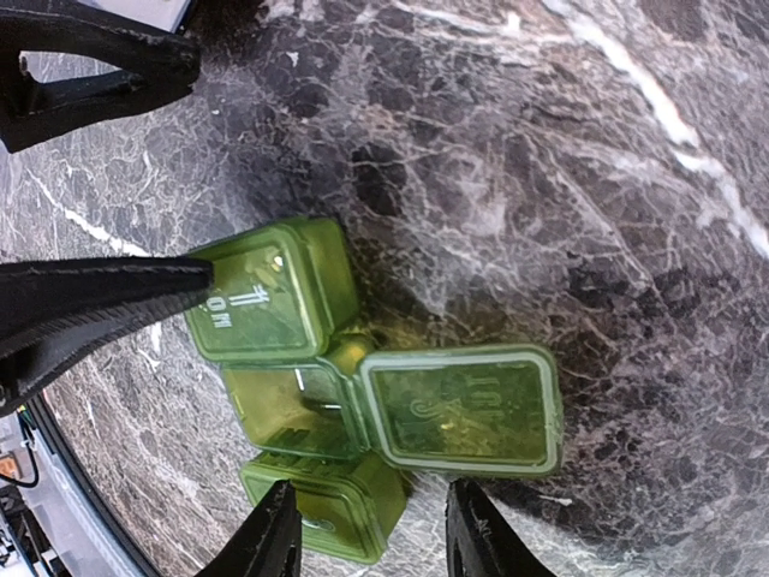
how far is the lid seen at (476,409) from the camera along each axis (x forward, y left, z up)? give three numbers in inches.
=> (2.9, -0.8, -0.9)
